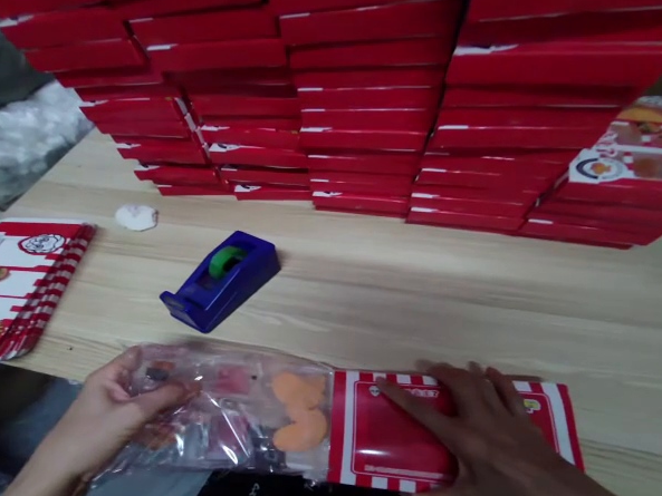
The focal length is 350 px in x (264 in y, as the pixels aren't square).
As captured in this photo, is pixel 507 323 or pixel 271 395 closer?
pixel 271 395

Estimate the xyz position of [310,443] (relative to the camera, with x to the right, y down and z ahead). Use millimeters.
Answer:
(-15, 229, 276)

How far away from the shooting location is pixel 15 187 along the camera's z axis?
763 millimetres

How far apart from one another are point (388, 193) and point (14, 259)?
495mm

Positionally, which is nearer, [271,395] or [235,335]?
[271,395]

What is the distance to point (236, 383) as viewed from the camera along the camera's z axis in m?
0.292

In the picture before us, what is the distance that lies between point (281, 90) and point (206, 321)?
12.61 inches

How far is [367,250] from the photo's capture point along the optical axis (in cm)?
47.5

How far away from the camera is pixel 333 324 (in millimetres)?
394

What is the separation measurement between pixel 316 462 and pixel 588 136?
435 millimetres

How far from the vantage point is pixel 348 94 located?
0.383 meters

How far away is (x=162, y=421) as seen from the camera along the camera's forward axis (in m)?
0.245

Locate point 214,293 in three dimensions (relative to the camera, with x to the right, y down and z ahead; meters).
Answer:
(-0.132, 0.067, 0.383)

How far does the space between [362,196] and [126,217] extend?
34.8 centimetres

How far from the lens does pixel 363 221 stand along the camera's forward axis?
20.76 inches

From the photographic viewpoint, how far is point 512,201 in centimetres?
45.0

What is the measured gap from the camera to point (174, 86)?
1.336ft

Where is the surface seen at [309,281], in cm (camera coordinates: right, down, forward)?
(-2.7, 5.5, 43.1)

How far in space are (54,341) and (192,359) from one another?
8.28 inches

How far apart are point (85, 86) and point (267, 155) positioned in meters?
0.216

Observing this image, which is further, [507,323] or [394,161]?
[394,161]
